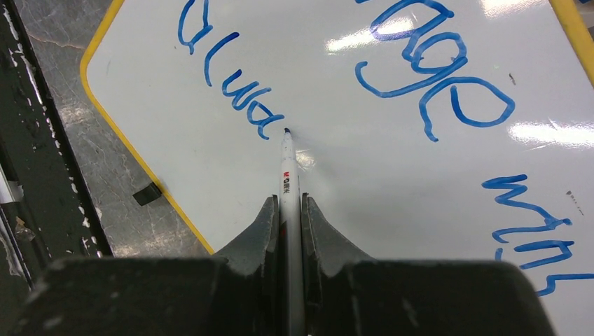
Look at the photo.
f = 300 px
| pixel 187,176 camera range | 0.239 m |
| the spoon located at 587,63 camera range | Not in frame |
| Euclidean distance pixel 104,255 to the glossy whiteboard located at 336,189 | 0.230 m |
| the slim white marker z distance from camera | 0.156 m |
